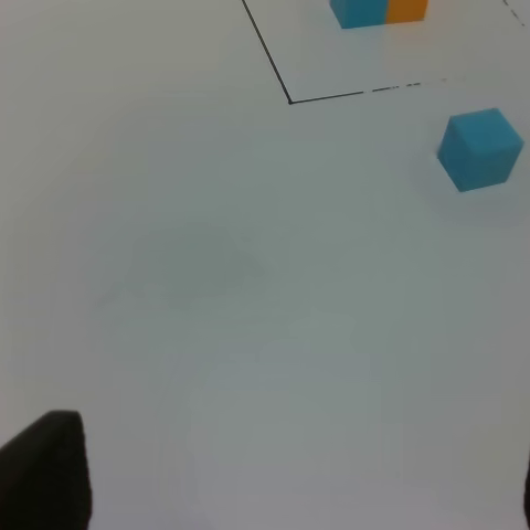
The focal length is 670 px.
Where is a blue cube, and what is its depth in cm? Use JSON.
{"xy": [481, 146], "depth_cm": 43.8}
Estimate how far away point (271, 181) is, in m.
0.453
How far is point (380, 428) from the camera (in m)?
0.349
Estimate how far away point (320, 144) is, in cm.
48.0
